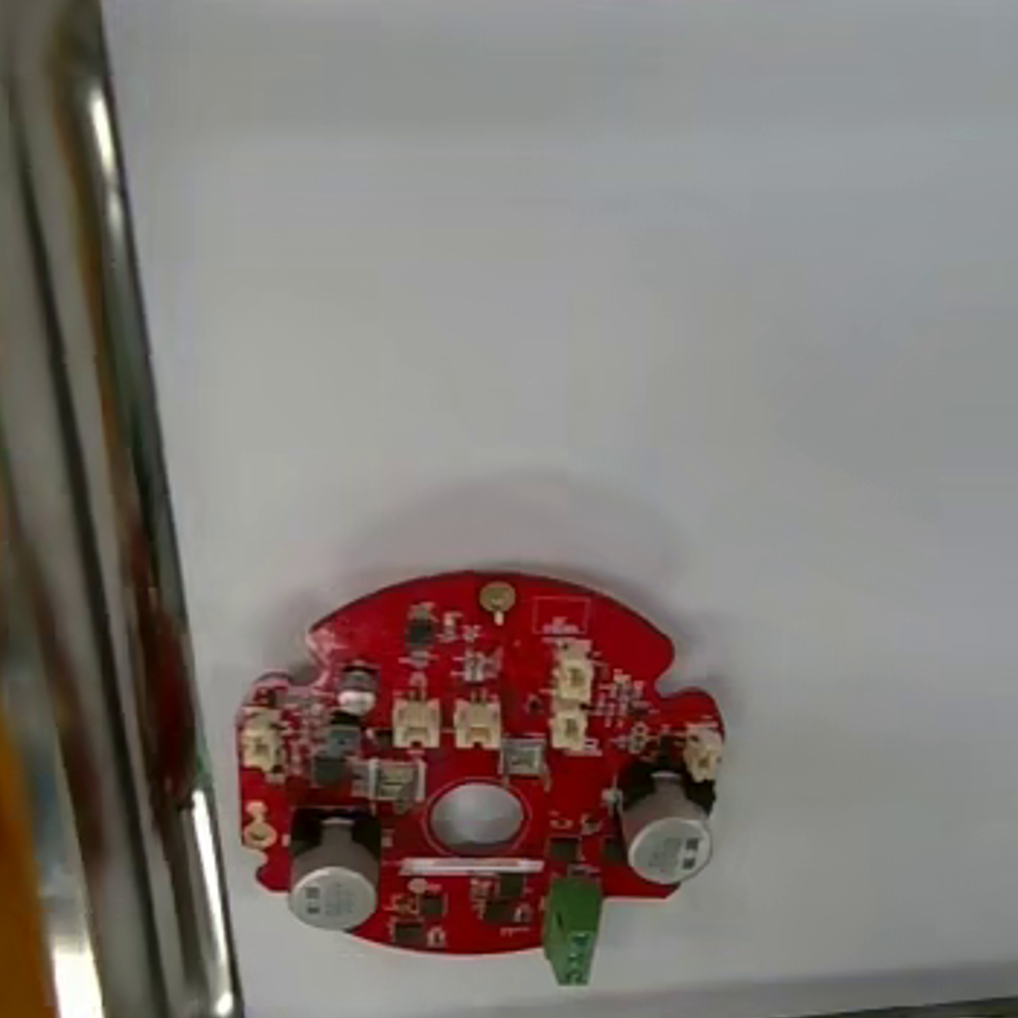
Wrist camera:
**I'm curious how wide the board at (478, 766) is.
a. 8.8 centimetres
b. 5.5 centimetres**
a

